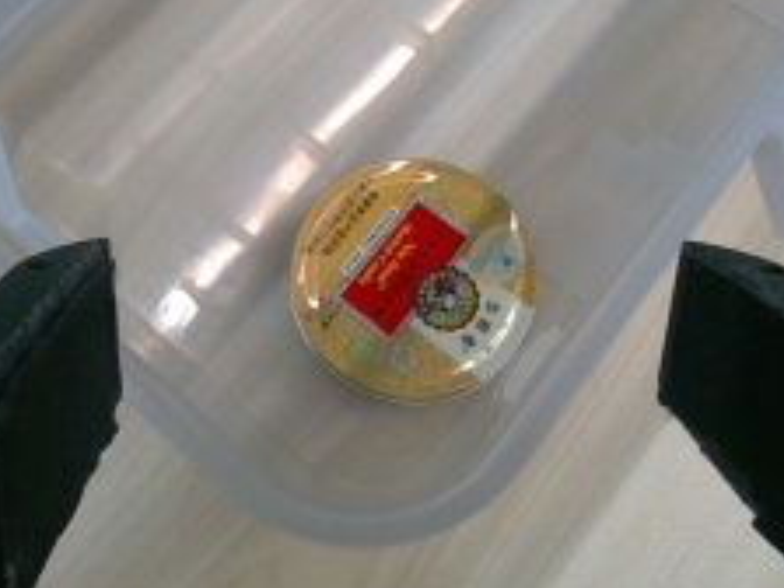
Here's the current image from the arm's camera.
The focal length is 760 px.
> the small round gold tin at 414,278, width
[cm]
Close to 6.8 centimeters.
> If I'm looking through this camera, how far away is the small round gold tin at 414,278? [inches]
Depth: 8.4 inches.
